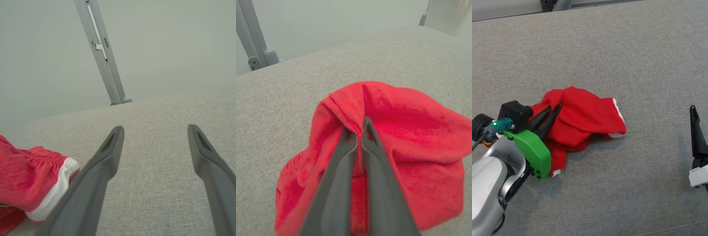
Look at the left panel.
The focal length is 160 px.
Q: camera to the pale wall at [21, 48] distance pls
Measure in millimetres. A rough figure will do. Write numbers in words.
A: seven hundred eleven millimetres
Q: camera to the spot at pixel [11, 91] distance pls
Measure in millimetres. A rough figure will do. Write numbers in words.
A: eight hundred twenty-seven millimetres
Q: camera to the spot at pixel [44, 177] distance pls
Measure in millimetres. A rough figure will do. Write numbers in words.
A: one hundred eighty-eight millimetres
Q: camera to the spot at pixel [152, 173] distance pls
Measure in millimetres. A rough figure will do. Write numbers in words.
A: two hundred seven millimetres
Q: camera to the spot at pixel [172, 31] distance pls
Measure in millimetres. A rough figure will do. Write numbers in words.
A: five hundred seventy-seven millimetres
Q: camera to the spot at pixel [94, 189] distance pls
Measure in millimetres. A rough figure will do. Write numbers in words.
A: seventy-one millimetres
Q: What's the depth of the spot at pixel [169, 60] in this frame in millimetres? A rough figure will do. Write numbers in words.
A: six hundred thirty-five millimetres
